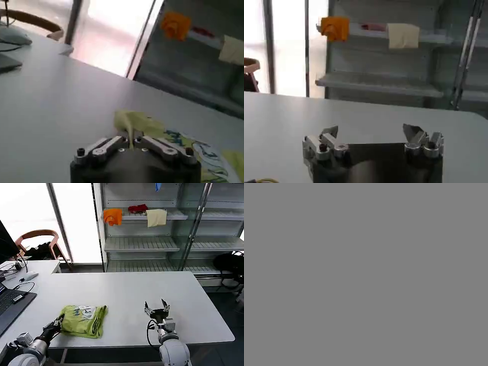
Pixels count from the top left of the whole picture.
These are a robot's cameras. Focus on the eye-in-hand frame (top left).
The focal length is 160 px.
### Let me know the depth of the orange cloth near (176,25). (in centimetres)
106.1 cm

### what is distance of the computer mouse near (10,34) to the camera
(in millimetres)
543 mm

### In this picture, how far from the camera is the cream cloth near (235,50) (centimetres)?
112.0 cm

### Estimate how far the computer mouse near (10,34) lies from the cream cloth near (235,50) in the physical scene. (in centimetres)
128.6 cm

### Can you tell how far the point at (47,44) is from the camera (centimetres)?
69.6 cm

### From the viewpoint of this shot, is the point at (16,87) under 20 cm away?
No

